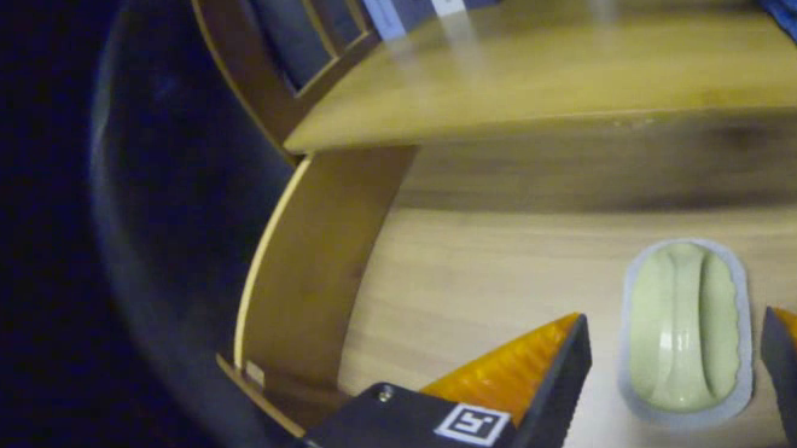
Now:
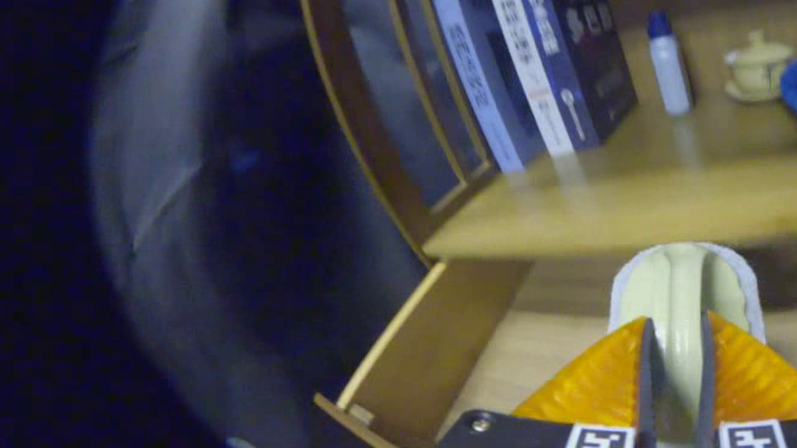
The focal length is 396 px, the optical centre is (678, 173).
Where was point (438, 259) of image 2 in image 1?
[303, 154]
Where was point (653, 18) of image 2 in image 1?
out of view
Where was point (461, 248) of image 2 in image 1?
[330, 138]
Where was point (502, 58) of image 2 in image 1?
out of view
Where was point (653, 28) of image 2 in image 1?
out of view
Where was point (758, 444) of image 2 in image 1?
on the gripper
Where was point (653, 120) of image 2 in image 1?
out of view
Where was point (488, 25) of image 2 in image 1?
out of view
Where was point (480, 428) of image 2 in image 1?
on the gripper
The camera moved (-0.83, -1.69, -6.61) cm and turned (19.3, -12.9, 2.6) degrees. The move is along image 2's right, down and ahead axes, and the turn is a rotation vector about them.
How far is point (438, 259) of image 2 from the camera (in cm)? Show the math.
Match in image 1: (303, 154)
Lens distortion: too large to triangulate
Depth ≈ 31.2 cm
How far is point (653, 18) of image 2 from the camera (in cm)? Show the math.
Match in image 1: out of view, so can't triangulate
Depth ≈ 42.1 cm
